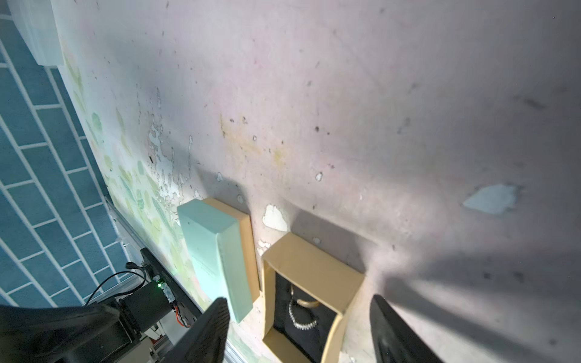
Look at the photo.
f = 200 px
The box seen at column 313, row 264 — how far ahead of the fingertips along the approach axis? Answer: around 15 millimetres
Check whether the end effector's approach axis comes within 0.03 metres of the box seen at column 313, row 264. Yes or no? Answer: yes
